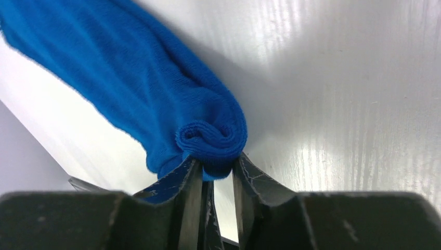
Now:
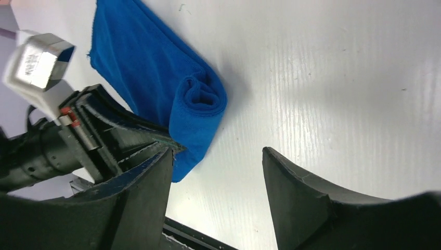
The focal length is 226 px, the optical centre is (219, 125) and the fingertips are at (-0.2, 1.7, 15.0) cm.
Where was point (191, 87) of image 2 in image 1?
[197, 134]
